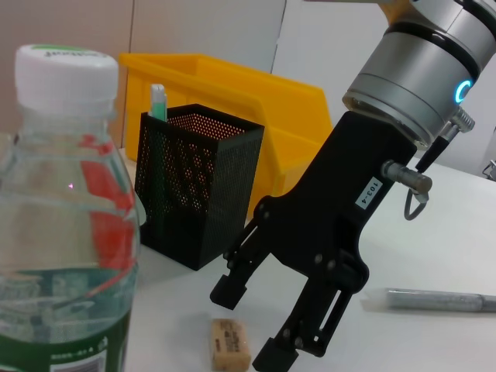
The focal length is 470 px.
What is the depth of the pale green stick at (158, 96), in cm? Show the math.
Physical size ≈ 2.5 cm
Endpoints: (158, 84), (158, 118)
Size in the image = 118 - 84 = 34 px
Depth = focal length * physical size / size in the image = 470 * 2.5 / 34 = 34.6 cm
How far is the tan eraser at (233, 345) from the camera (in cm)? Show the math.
Physical size ≈ 2.2 cm
Endpoints: (211, 345), (247, 345)
Size in the image = 247 - 211 = 36 px
Depth = focal length * physical size / size in the image = 470 * 2.2 / 36 = 28.7 cm
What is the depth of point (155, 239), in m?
0.386
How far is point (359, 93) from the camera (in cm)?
25.4
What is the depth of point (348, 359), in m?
0.313
